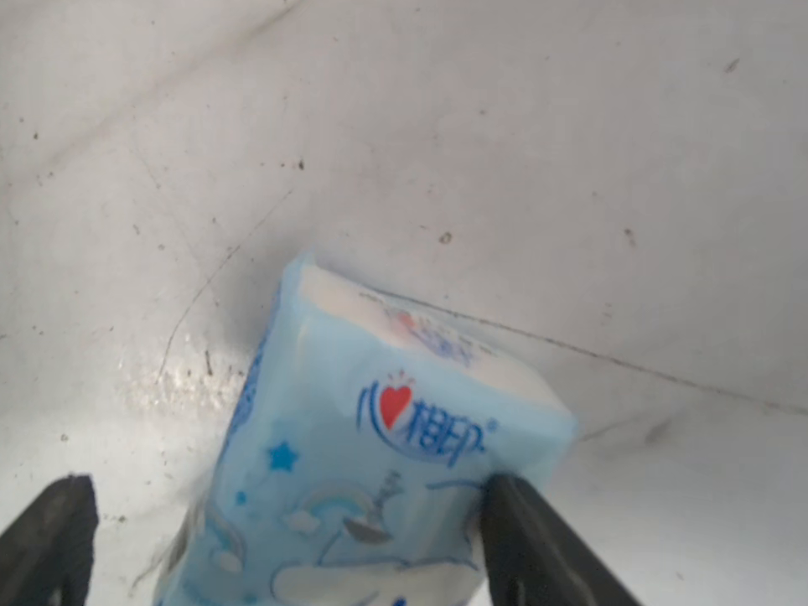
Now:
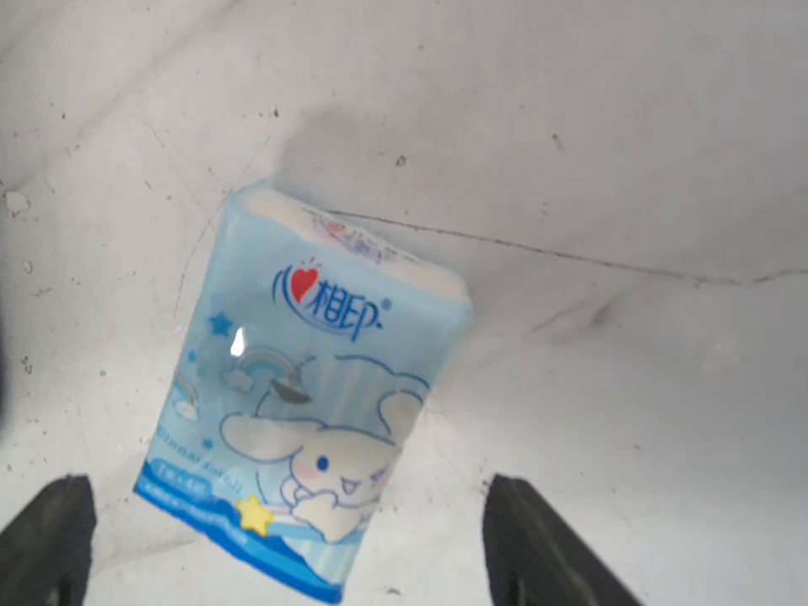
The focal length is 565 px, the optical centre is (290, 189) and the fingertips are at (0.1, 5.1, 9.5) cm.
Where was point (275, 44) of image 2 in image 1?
[307, 85]
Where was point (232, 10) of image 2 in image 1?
[258, 38]
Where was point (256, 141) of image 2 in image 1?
[274, 194]
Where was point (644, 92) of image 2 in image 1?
[734, 195]
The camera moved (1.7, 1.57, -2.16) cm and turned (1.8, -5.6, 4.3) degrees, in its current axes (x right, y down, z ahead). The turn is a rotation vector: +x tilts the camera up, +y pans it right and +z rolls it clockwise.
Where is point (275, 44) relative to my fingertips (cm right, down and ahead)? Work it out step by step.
Same point in image 1: (307, 85)
Lens distortion: small
Without the rotation = (307, 85) rotated by (-1.8, 5.6, -4.3) degrees = (355, 100)
Disparity in x = 355 − 275 = 80 px
Pixels from centre = 355 − 290 = 65 px
Depth = (focal length × move right − pixels from centre × move ahead) / disparity = (565 × 1.7 − 65 × (-2.16)) / 80 = (960.5 − (-140.4)) / 80 = 1100.9 / 80 = 13.8 cm
Right of the camera ≈ -0.4 cm
Down from the camera ≈ -3.3 cm
From the fingertips = (right, down, depth) − fingertips = (-0.4, -3.3, 13.8) − (0.1, 5.1, 9.5) = (-0.5, -8.4, 4.3) cm
Would the fingertips close on that exact spot? no
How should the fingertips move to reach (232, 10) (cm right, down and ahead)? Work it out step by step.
Same point in image 1: (258, 38)
Lens distortion: small
Without the rotation = (258, 38) rotated by (-1.8, 5.6, -4.3) degrees = (303, 58)
Disparity in x = 303 − 232 = 71 px
Pixels from centre = 303 − 290 = 13 px
Depth = (focal length × move right − pixels from centre × move ahead) / disparity = (565 × 1.7 − 13 × (-2.16)) / 71 = (960.5 − (-28.08)) / 71 = 988.58 / 71 = 13.9 cm
Right of the camera ≈ -1.4 cm
Down from the camera ≈ -4.1 cm
From the fingertips = (right, down, depth) − fingertips = (-1.4, -4.1, 13.9) − (0.1, 5.1, 9.5) = (-1.5, -9.2, 4.4) cm
Would the fingertips close on that exact spot? no
